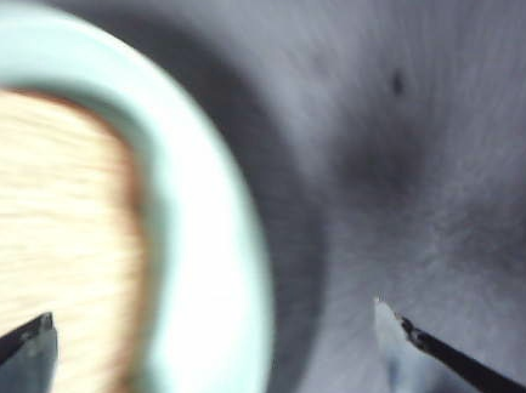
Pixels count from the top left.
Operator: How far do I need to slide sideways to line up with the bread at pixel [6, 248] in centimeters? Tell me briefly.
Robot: About 8.2 cm to the left.
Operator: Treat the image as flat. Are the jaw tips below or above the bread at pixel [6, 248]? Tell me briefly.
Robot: The jaw tips appear below the bread at pixel [6, 248] in the image.
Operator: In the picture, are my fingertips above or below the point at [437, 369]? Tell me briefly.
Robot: The fingertips appear above the point at [437, 369] in the picture.
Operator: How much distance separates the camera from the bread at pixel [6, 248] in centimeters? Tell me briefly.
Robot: Depth: 21.1 cm.
